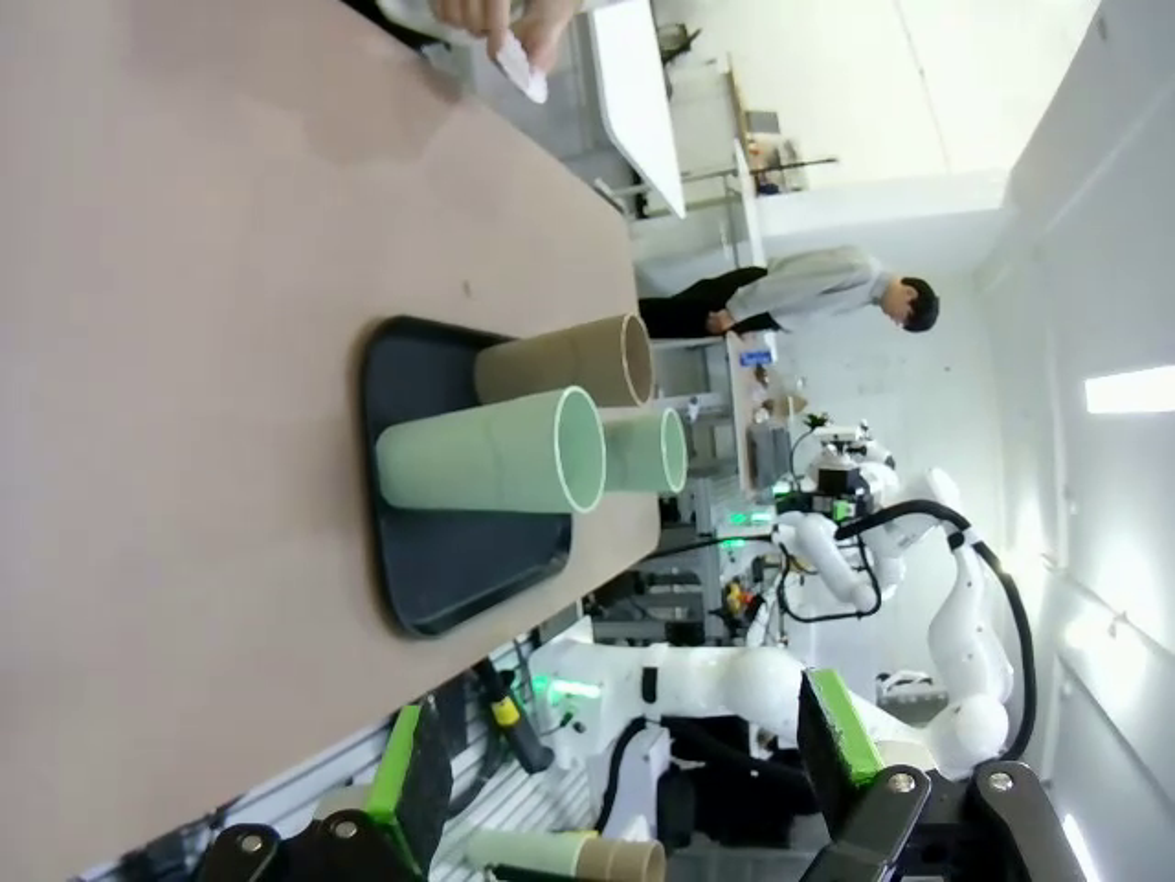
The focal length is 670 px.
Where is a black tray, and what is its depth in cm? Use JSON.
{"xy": [447, 565], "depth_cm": 56.6}
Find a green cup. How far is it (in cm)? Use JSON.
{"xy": [647, 441], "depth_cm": 65.2}
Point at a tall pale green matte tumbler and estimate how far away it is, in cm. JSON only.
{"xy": [524, 454], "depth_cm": 43.1}
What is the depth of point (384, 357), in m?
0.52
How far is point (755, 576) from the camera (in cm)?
264.2
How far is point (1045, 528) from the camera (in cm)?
336.2
